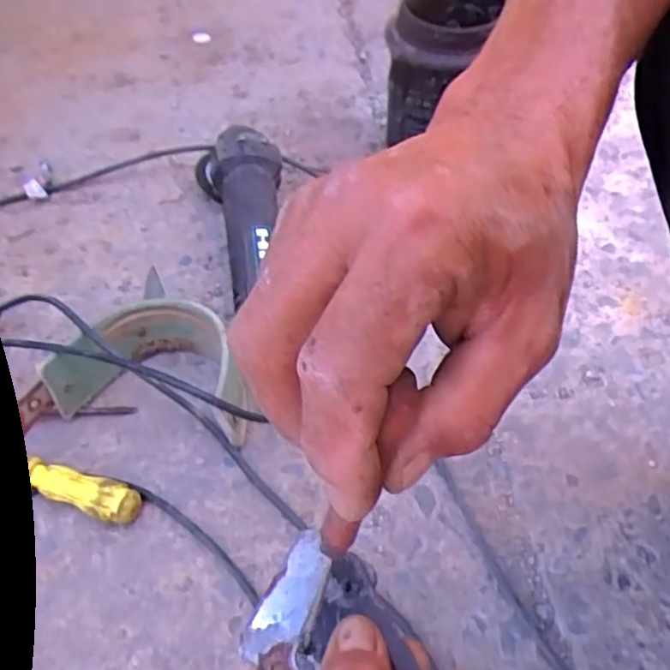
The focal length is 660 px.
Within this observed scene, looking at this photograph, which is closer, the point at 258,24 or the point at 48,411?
the point at 48,411

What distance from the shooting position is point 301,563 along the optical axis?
25.8cm

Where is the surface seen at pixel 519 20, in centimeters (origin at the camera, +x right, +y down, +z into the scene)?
(6.6, -11.2, 23.7)

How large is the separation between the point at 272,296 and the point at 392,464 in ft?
0.20

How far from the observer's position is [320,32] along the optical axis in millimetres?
1022

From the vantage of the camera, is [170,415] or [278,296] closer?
[278,296]

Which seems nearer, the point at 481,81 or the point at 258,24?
the point at 481,81

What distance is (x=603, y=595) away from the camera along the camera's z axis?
0.48m

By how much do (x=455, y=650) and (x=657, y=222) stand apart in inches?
19.12

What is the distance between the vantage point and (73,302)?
2.227 feet

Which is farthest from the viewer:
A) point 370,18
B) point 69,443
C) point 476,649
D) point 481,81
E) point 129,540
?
point 370,18

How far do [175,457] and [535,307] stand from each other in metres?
0.43

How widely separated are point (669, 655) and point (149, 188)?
67.9 cm

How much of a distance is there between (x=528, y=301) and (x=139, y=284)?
0.56m

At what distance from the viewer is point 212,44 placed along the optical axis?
991mm

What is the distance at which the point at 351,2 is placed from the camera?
1.04m

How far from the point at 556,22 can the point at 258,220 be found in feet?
1.46

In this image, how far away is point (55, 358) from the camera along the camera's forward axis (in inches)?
21.74

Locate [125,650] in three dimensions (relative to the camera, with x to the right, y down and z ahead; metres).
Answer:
(-0.147, 0.221, 0.464)

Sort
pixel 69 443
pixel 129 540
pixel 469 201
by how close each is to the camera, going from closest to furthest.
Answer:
pixel 469 201 < pixel 129 540 < pixel 69 443

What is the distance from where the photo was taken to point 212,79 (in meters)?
0.94

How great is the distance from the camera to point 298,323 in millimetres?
176

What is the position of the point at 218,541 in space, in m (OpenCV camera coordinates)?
(-0.090, 0.160, 0.513)
